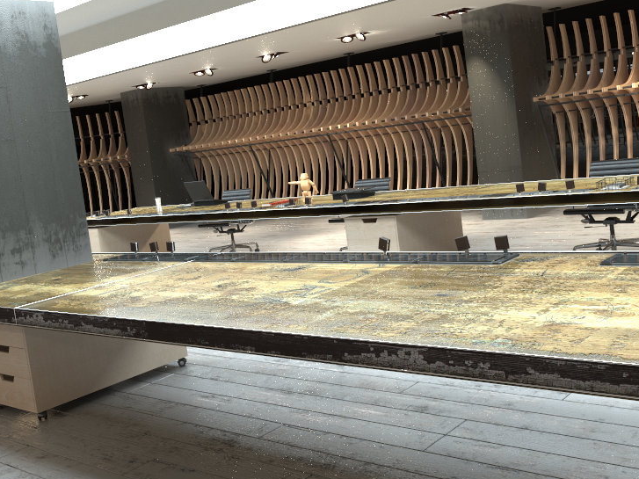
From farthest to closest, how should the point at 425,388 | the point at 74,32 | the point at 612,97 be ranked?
the point at 612,97 > the point at 74,32 > the point at 425,388

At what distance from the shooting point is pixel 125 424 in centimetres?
418

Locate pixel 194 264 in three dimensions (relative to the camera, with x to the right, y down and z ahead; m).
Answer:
(-0.74, 0.15, 4.61)

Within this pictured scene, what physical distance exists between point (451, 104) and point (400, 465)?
9.46m

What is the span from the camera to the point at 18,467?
375cm

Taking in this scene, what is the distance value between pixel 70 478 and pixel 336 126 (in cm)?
985

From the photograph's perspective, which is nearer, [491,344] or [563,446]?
[491,344]

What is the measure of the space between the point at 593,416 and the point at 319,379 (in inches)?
62.0

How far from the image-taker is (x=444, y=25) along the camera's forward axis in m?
11.3

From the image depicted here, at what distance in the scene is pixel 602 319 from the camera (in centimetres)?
239

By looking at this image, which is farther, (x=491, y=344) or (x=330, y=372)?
(x=330, y=372)

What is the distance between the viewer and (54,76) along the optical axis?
514 centimetres

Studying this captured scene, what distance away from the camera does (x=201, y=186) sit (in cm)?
923

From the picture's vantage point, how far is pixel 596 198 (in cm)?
601

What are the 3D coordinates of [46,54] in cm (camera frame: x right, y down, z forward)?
(-183, -124, 510)

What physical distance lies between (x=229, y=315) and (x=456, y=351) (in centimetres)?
110

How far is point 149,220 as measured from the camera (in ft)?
30.7

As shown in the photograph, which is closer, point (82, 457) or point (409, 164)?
point (82, 457)

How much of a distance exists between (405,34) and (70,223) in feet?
26.0

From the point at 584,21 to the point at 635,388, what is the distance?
1418 cm

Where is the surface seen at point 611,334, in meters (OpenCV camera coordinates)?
(0.81, 0.26, 2.22)

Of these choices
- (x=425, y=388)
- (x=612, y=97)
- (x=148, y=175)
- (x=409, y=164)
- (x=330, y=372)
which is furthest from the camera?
(x=148, y=175)

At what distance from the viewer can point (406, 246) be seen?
6.99 m
